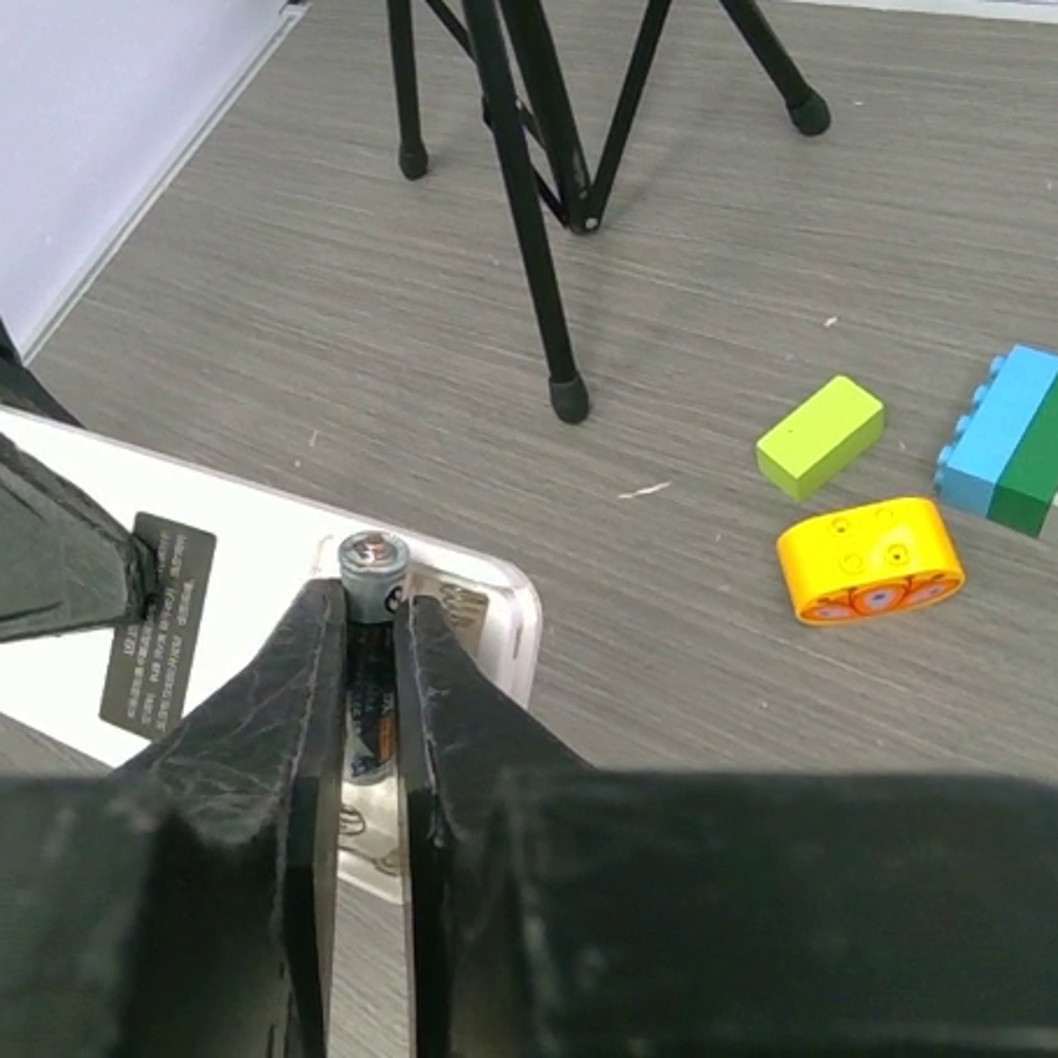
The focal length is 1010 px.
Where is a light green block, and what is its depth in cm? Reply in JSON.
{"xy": [826, 431], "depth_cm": 43.2}
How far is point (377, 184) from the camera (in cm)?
64.6
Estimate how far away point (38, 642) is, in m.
0.176
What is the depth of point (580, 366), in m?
0.523
